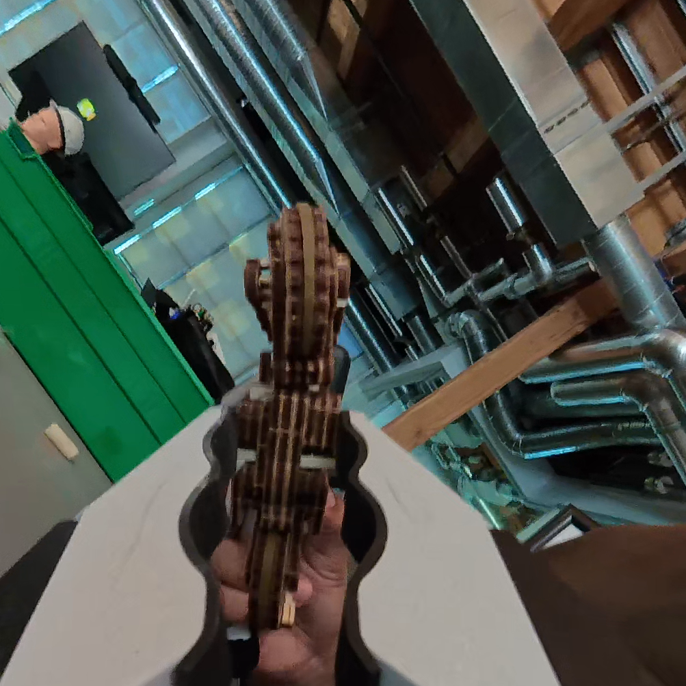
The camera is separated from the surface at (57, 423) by 39.1 centimetres.
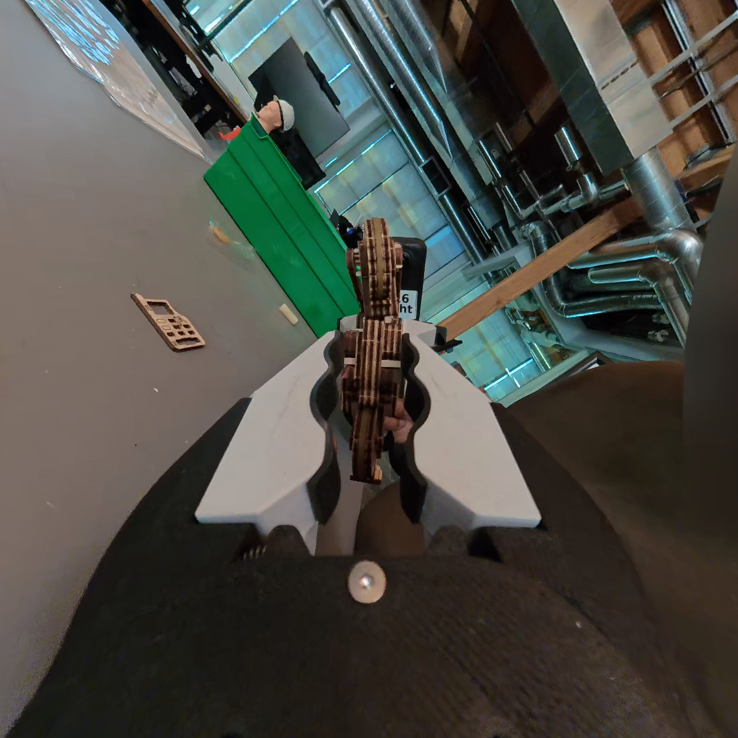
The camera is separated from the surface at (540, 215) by 339.8 centimetres.
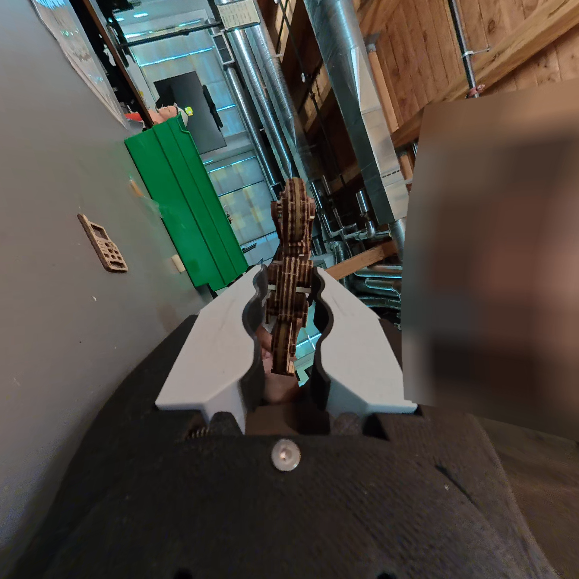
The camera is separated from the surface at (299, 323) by 14.7 centimetres.
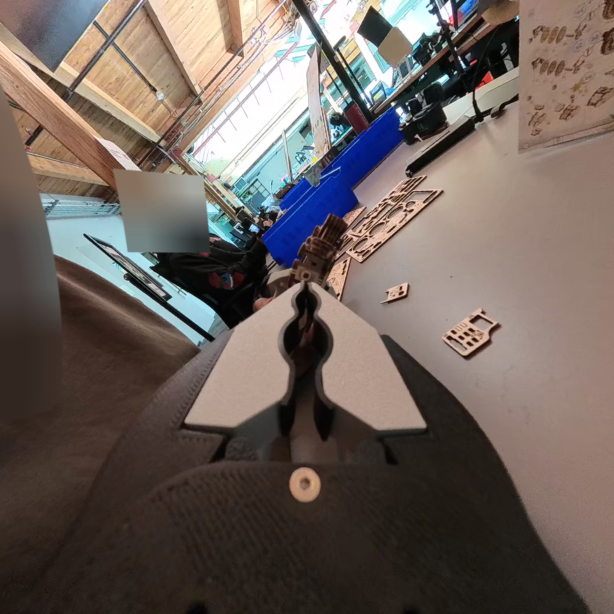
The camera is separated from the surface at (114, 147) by 178.6 centimetres.
